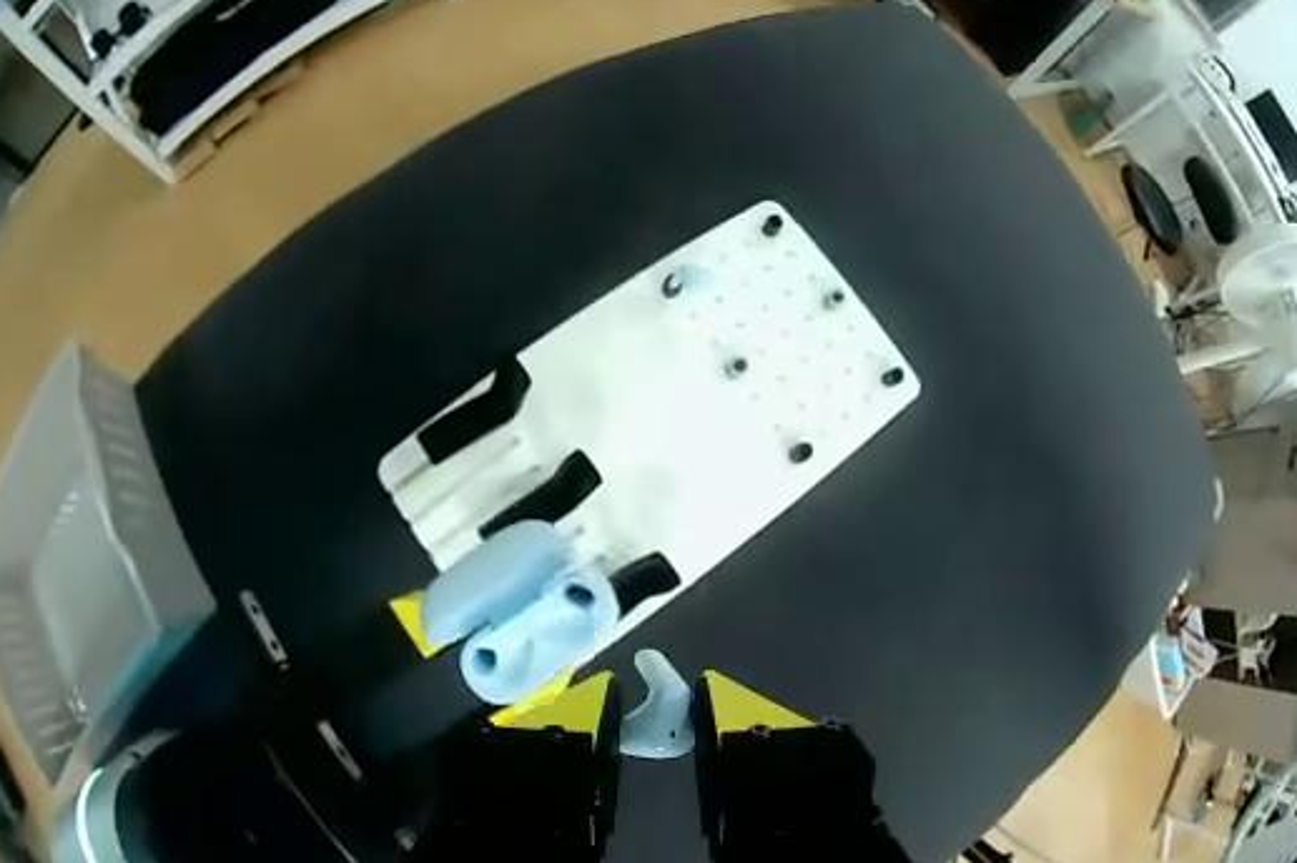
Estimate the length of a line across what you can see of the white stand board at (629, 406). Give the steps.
Physical span ≈ 15.9 cm
Edge pixels: (567, 322), (734, 548)
Span in the image = √((734 - 567)² + (548 - 322)²) = 281 px
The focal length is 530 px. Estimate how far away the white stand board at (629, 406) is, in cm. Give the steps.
Depth = focal length · physical span / span in the image = 530 · 15.9 / 281 = 30.0 cm
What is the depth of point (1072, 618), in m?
0.333
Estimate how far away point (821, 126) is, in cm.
32.9
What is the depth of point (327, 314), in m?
0.274
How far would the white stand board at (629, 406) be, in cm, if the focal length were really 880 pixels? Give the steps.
Depth = focal length · physical span / span in the image = 880 · 15.9 / 281 = 49.8 cm
